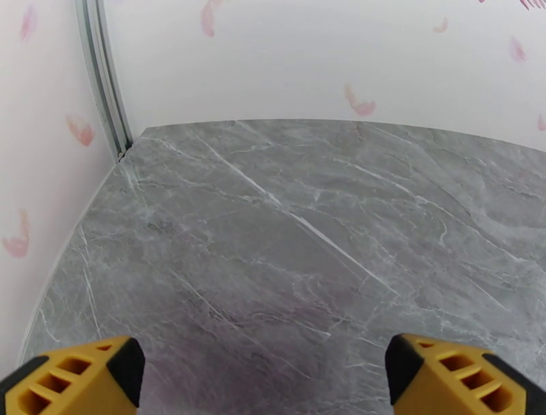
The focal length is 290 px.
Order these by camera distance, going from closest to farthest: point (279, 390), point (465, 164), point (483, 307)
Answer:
1. point (279, 390)
2. point (483, 307)
3. point (465, 164)

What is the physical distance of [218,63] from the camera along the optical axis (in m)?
0.38

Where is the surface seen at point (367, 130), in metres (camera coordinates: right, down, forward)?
(0.154, -0.129, 0.406)

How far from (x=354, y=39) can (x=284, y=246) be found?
0.32m

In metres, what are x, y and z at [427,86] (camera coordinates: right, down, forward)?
(0.262, -0.209, 0.372)

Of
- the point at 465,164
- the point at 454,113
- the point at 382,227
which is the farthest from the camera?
the point at 454,113

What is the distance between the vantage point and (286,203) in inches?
11.55

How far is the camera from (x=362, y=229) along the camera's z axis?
0.26 m

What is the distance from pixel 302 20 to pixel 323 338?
38.6 centimetres

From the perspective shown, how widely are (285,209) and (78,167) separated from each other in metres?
0.30

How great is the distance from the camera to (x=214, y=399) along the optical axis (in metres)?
0.16

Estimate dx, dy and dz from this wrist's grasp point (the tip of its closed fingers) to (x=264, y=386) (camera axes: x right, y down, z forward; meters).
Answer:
(-0.004, 0.066, 0.074)

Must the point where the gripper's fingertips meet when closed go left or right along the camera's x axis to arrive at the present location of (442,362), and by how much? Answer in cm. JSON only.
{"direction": "right", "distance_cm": 5.4}

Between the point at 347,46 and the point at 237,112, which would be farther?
the point at 237,112

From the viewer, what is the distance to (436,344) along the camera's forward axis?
7.4cm

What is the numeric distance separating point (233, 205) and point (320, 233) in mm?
94

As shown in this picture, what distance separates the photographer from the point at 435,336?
0.18 metres

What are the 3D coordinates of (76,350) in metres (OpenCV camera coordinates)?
(-0.064, 0.045, 0.070)

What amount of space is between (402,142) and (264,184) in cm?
22.8

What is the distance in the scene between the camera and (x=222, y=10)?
31.8cm

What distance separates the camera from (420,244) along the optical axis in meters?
0.24

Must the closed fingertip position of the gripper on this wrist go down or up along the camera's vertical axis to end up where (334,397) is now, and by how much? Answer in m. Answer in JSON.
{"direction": "down", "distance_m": 0.072}

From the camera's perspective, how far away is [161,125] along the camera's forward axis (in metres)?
0.45

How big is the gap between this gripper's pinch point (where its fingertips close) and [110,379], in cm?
5.6

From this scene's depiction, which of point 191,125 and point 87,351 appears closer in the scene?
point 87,351

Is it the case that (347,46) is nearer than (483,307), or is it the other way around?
(483,307)

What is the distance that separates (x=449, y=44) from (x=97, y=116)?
1.887 feet
